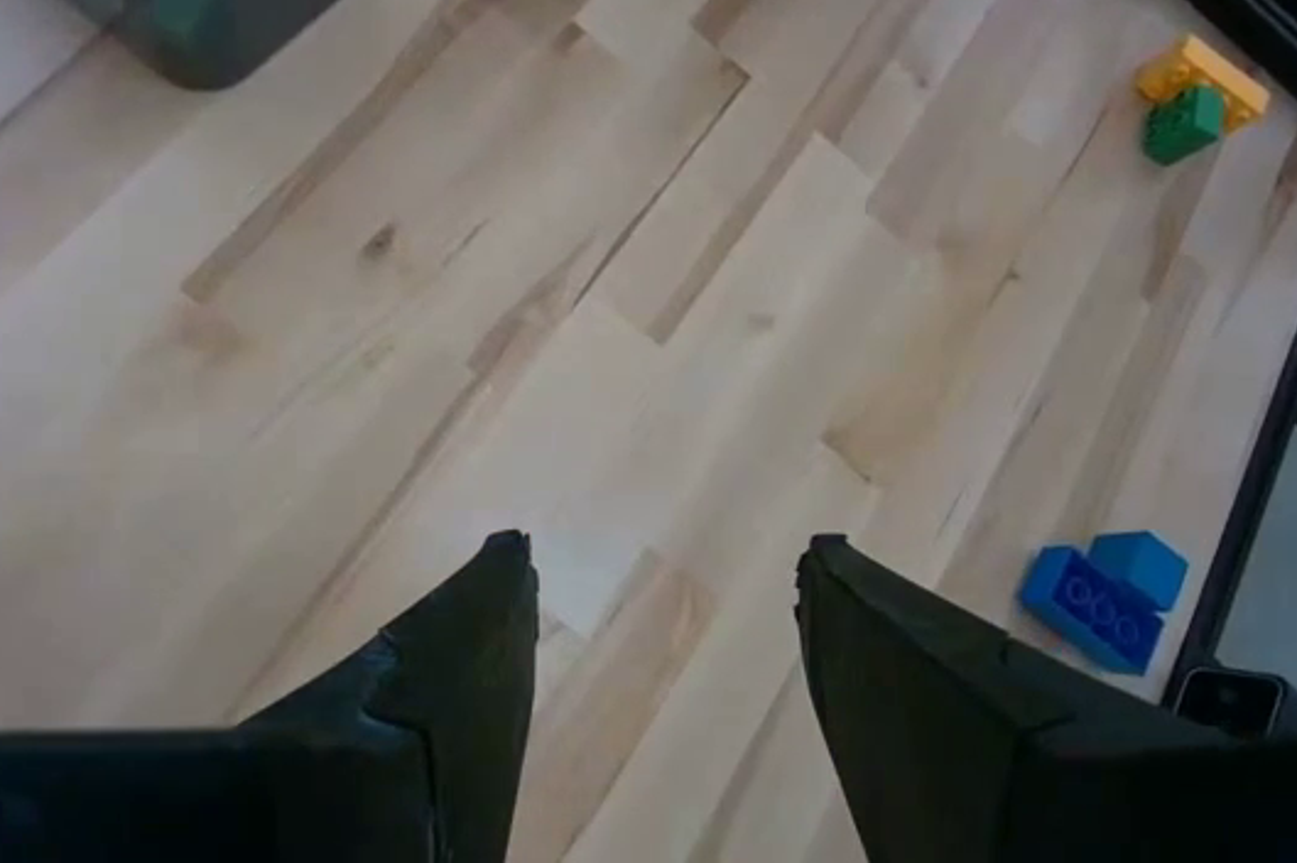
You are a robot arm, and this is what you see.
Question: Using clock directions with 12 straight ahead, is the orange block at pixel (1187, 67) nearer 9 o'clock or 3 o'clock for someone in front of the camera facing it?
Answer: 9 o'clock

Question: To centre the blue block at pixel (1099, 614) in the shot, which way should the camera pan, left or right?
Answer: right

